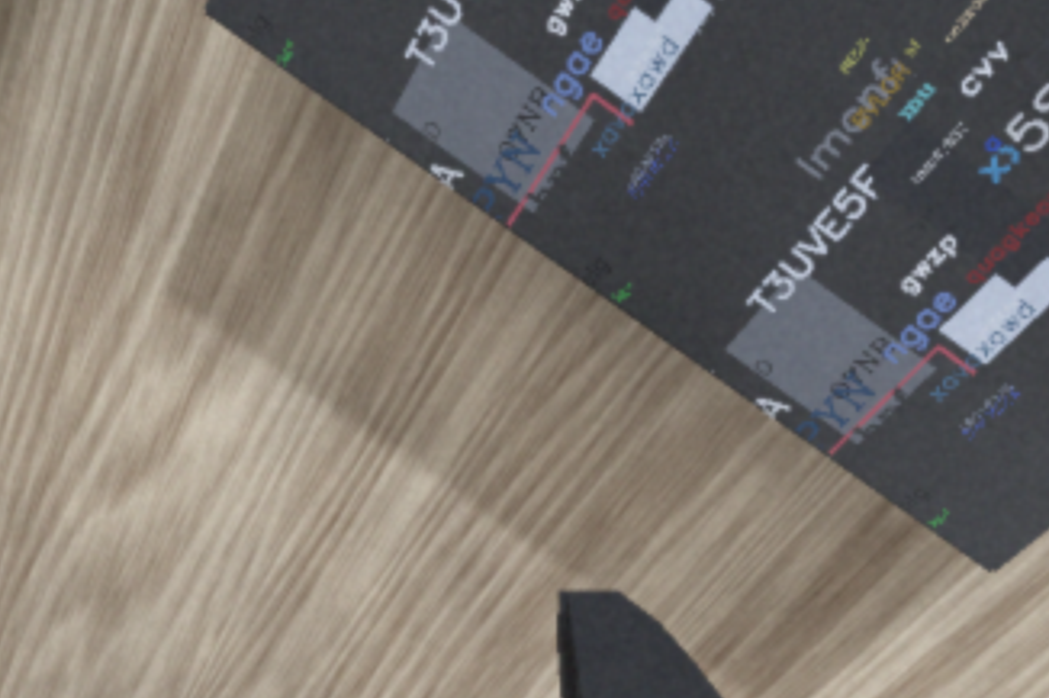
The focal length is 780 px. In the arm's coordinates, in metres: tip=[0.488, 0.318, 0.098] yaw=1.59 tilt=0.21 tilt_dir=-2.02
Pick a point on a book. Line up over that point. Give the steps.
Book: at (918, 8)
Spot straight below the gripper: (409, 413)
Gap right in the image ≈ 0.099 m
Gap up in the image ≈ 0.090 m
Image right, in the arm's axes = (cos(yaw), sin(yaw)) = (cos(1.59), sin(1.59)) = (-0.019, 1.000)
Image up, in the arm's axes = (-sin(yaw), cos(yaw)) = (-1.000, -0.019)
Move = gap right × image right + gap up × image up = 0.099 × (-0.019, 1.000) + 0.090 × (-1.000, -0.019) = (-0.092, 0.097) m
New position = tip + move = (0.488, 0.318) + (-0.092, 0.097) = (0.396, 0.415) m
Length of the move = √((-0.092)² + 0.097²) = 0.134 m
Lined up to begin with (within 0.02 m)? 0.134 ≥ 0.02, so no
